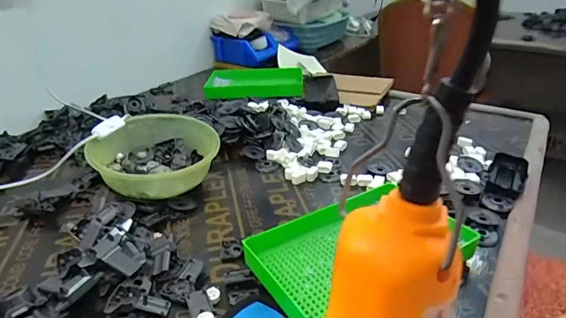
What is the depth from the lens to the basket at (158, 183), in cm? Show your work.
Opposite edges: (84, 151), (218, 151)
Actual span across the line of sight: about 21.2 cm
Span in the image = 218 - 84 = 134 px
Focal length: about 400 px
Distance from the camera = focal length * actual span / span in the image = 400 * 21.2 / 134 = 63.3 cm
